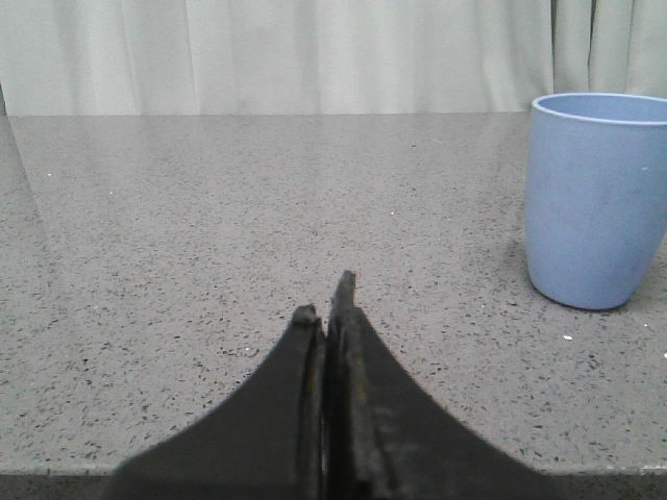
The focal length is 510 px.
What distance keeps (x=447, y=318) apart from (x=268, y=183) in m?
0.259

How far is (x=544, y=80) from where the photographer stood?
739 millimetres

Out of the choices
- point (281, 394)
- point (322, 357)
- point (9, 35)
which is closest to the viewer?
point (281, 394)

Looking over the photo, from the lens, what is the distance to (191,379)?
0.233m

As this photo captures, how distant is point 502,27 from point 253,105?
14.64 inches

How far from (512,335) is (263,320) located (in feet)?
0.425

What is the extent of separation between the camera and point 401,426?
7.0 centimetres

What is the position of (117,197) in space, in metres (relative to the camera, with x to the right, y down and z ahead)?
(-0.192, -0.026, 0.455)

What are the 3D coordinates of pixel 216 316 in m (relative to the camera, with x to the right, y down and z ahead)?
(-0.065, 0.049, 0.280)

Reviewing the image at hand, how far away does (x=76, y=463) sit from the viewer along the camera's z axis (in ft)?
0.630

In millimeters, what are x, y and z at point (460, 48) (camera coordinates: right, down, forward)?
(179, -254, 731)

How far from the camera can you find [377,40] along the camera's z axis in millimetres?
729

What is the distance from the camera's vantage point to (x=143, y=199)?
45.1 cm

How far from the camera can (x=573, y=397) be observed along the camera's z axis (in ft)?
0.720

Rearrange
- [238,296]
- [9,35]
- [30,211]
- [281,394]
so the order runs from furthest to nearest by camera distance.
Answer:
[9,35] → [30,211] → [238,296] → [281,394]

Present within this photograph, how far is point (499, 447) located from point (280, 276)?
0.541 feet

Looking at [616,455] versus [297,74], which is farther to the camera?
[297,74]

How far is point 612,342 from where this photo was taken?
10.04 inches

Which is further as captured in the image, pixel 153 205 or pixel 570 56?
pixel 570 56

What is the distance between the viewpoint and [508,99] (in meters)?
0.762

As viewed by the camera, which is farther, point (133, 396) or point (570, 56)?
point (570, 56)

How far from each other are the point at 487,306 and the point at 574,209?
2.75 inches

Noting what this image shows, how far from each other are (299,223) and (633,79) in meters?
0.619
